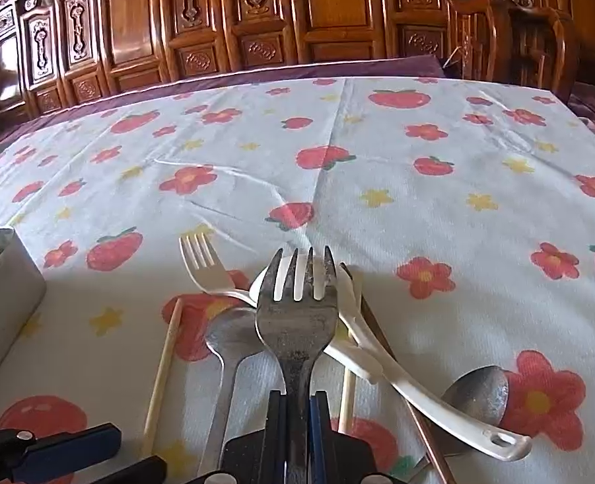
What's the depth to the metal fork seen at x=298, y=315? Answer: Depth: 128 mm.
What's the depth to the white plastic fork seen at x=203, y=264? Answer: Depth: 266 mm.
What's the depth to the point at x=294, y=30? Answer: Depth: 1129 mm.
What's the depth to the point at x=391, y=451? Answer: Depth: 151 mm.
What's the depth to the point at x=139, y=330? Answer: Depth: 227 mm.
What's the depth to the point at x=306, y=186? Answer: Depth: 329 mm.
